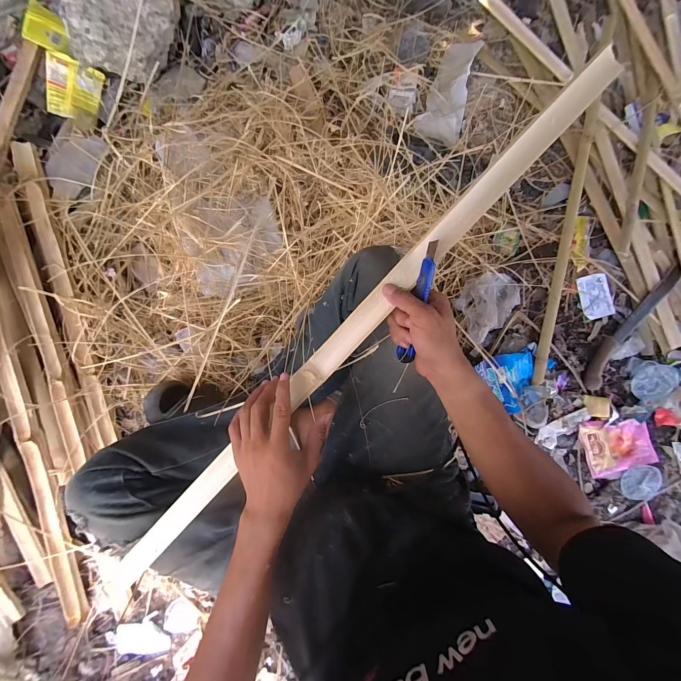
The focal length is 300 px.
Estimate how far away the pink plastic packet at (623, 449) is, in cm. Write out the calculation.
Endpoints: (585, 456), (649, 434)
Real size ~ 16.8 cm
Size in pixels = sqrt((649 - 585)**2 + (456 - 434)**2) = 68 px
Depth = focal length * real size / size in pixels = 300 * 16.8 / 68 = 74.1 cm
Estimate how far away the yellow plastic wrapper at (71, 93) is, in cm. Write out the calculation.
Endpoints: (46, 51), (94, 124)
Real size ~ 20.2 cm
Size in pixels = sqrt((94 - 46)**2 + (124 - 51)**2) = 87 px
Depth = focal length * real size / size in pixels = 300 * 20.2 / 87 = 69.7 cm
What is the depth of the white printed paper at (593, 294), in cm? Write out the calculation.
Endpoints: (589, 274), (600, 318)
Real size ~ 11.5 cm
Size in pixels = sqrt((600 - 589)**2 + (318 - 274)**2) = 45 px
Depth = focal length * real size / size in pixels = 300 * 11.5 / 45 = 76.7 cm
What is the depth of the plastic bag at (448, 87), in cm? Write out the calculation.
Endpoints: (460, 42), (434, 142)
Real size ~ 25.7 cm
Size in pixels = sqrt((460 - 434)**2 + (142 - 42)**2) = 103 px
Depth = focal length * real size / size in pixels = 300 * 25.7 / 103 = 74.9 cm
